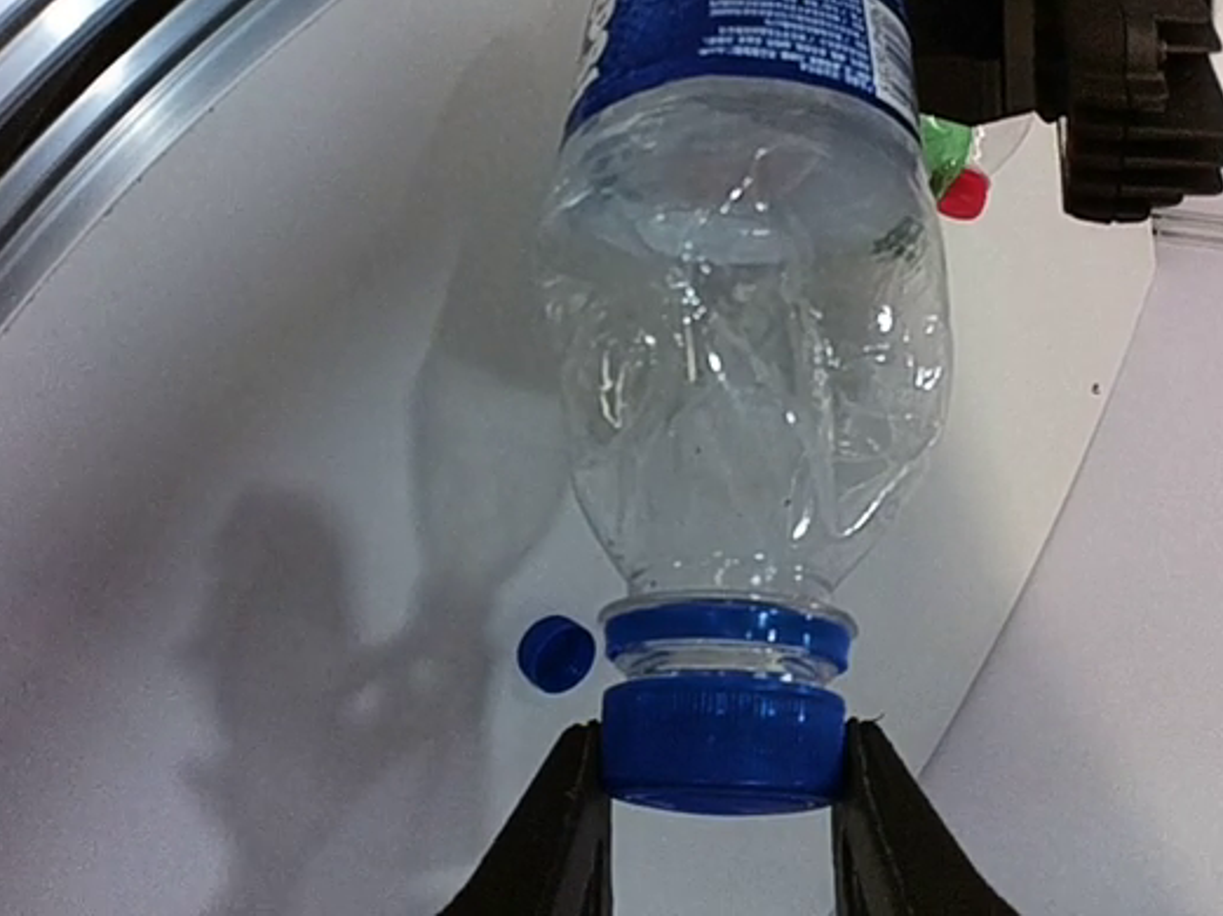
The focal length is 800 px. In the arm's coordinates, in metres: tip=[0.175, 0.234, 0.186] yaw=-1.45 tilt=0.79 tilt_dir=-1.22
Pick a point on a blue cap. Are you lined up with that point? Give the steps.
Blue cap: at (693, 741)
Where the gripper would land, going straight down: (720, 762)
Gap right in the image: about -0.009 m
Gap up in the image: about 0.014 m
Image right, in the arm's axes = (cos(yaw), sin(yaw)) = (cos(-1.45), sin(-1.45)) = (0.121, -0.993)
Image up, in the arm's axes = (-sin(yaw), cos(yaw)) = (0.993, 0.121)
Move = gap right * image right + gap up * image up = -0.009 * (0.121, -0.993) + 0.014 * (0.993, 0.121) = (0.013, 0.011) m
New position = tip + move = (0.175, 0.234) + (0.013, 0.011) = (0.188, 0.245) m
Length of the move = sqrt(0.013^2 + 0.011^2) = 0.017 m
Lined up (within 0.02 m)? 0.017 < 0.02, so yes
